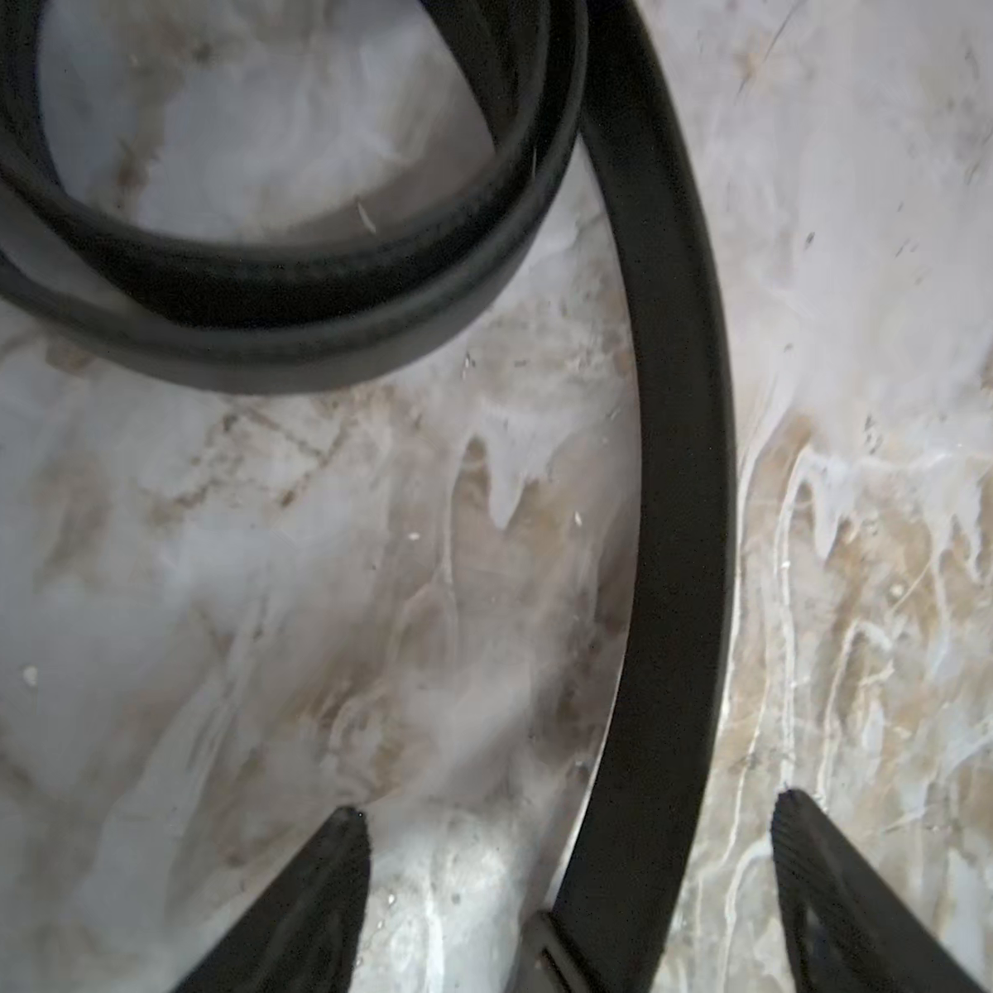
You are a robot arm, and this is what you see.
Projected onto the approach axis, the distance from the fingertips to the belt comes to 47mm.
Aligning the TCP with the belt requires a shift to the left.
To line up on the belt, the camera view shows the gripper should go up.
